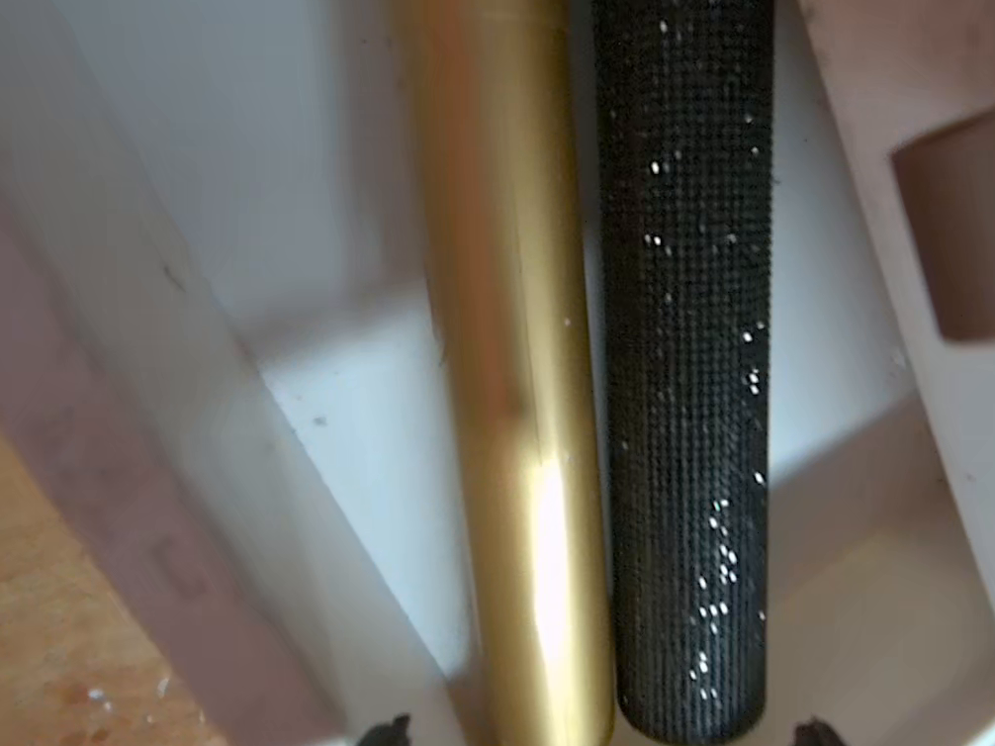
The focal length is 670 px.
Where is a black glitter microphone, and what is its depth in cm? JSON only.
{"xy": [691, 317], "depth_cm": 14.6}
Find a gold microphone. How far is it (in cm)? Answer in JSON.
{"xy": [516, 317], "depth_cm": 13.4}
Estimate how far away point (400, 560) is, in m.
0.177
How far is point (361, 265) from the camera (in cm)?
16.2
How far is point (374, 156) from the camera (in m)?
0.159
